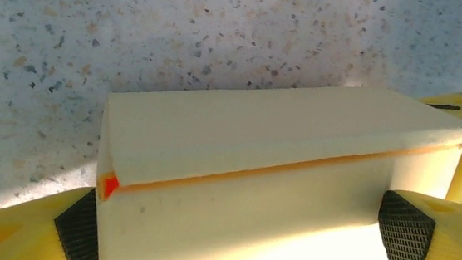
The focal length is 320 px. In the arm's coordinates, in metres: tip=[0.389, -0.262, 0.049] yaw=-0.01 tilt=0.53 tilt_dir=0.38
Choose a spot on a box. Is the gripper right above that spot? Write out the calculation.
Box: at (264, 163)
Where the gripper would land: (243, 205)
Error right in the image ≈ -0.004 m
Error up in the image ≈ 0.023 m
Image right, in the arm's axes = (cos(yaw), sin(yaw)) = (cos(-0.01), sin(-0.01)) = (1.000, -0.010)
Image up, in the arm's axes = (-sin(yaw), cos(yaw)) = (0.010, 1.000)
Move = error right × image right + error up × image up = -0.004 × (1.000, -0.010) + 0.023 × (0.010, 1.000) = (-0.004, 0.023) m
Goal = tip + move = (0.389, -0.262) + (-0.004, 0.023) = (0.385, -0.239) m
Distance to move = √((-0.004)² + 0.023²) = 0.023 m
Lined up (within 0.02 m)? 0.023 ≥ 0.02, so no
